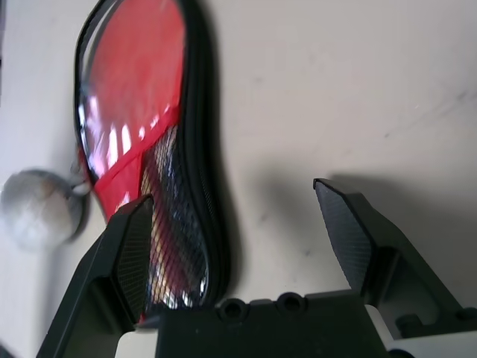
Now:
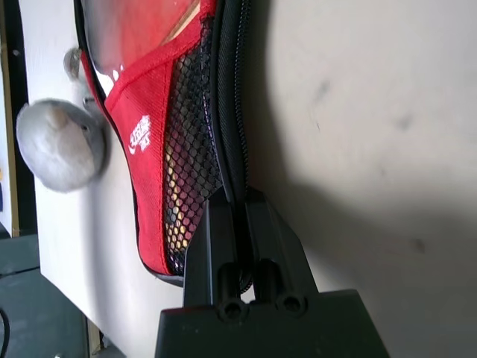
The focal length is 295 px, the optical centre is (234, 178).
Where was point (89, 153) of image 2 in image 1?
[69, 220]
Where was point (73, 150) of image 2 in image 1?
[54, 217]
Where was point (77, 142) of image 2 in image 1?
[58, 210]
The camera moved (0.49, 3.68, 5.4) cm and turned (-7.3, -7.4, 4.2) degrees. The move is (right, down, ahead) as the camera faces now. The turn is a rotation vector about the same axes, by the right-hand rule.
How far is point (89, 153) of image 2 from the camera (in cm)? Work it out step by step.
Same point in image 1: (69, 220)
Lens distortion: small
Corrected for the turn = (69, 220) rotated by (7.3, 7.4, -4.2) degrees = (119, 191)
Shift in y = 191 - 153 = 38 px
Pixels from centre = 191 - 178 = 13 px
Depth = (focal length * move down - pixels from centre * move ahead) / shift = (295 * 3.68 - 13 * 5.4) / 38 = (1085.6 - 70.2) / 38 = 1015.4 / 38 = 26.7 cm
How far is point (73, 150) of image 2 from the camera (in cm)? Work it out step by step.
Same point in image 1: (54, 217)
Lens distortion: small
Corrected for the turn = (54, 217) rotated by (7.3, 7.4, -4.2) degrees = (106, 189)
Shift in y = 189 - 150 = 39 px
Pixels from centre = 189 - 178 = 11 px
Depth = (focal length * move down - pixels from centre * move ahead) / shift = (295 * 3.68 - 11 * 5.4) / 39 = (1085.6 - 59.4) / 39 = 1026.2 / 39 = 26.3 cm
